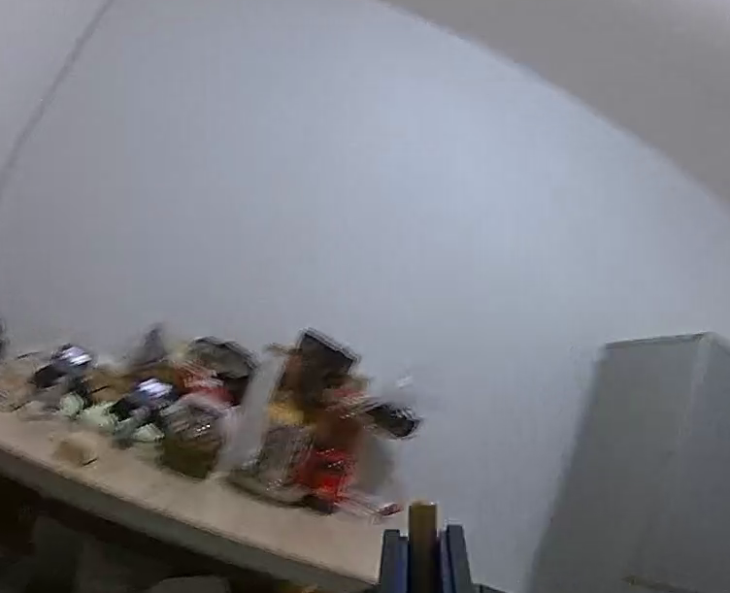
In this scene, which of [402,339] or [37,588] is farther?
[402,339]

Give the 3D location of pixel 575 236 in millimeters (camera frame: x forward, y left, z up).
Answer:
(2466, -896, 281)

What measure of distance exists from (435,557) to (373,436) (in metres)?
2.073

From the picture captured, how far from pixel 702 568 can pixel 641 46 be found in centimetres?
206.2

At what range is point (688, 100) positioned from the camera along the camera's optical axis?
2283mm

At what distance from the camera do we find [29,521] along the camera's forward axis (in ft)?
4.967

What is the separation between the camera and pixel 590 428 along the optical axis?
222.0 centimetres

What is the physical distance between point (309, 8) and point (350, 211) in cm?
99.3

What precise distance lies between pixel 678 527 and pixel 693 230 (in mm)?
1592

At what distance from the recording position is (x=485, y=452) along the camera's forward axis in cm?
220.4

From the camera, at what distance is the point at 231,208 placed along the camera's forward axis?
2172 mm

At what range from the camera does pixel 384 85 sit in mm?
2409

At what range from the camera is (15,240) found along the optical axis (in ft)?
6.508

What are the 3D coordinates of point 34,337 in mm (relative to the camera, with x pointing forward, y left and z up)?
(1930, 1200, -98)

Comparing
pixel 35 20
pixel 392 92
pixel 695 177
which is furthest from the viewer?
pixel 695 177

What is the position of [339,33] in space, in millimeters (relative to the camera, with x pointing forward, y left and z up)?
(2422, 127, 1151)

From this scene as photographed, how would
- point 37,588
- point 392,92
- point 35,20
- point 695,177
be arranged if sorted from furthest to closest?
1. point 695,177
2. point 392,92
3. point 35,20
4. point 37,588

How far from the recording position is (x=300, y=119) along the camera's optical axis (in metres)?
2.299

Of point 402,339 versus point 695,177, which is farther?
point 695,177

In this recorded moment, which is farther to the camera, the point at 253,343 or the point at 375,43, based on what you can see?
the point at 375,43

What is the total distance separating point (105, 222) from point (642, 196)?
232.1 cm

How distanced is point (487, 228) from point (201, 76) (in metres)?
1.318

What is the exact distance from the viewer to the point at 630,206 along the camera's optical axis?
2569mm
